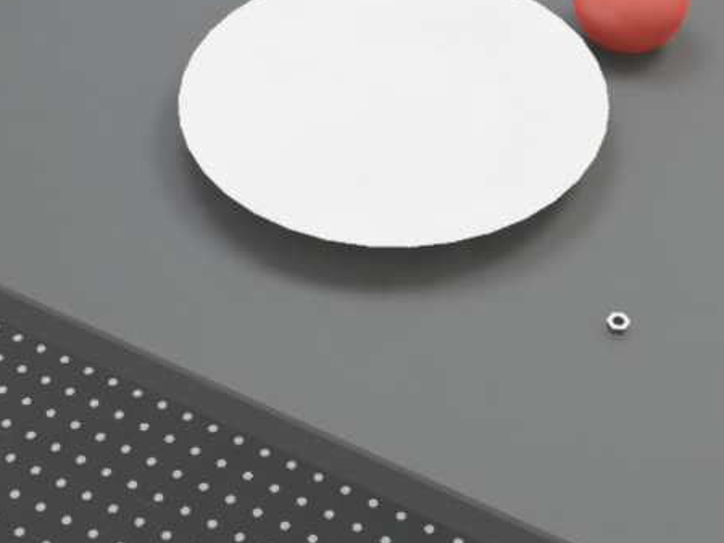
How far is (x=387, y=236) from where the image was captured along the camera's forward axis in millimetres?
682

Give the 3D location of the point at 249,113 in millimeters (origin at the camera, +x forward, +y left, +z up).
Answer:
(764, 62, 88)

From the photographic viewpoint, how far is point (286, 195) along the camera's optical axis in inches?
28.12

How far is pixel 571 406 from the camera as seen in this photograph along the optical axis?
0.635 metres

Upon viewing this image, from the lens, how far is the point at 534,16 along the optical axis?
799 millimetres

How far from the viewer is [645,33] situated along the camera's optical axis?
2.543 ft

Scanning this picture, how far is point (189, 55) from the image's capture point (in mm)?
812

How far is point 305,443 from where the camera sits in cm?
64.1

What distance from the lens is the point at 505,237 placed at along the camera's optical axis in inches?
27.91

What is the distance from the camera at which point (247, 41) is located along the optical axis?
79.3 cm
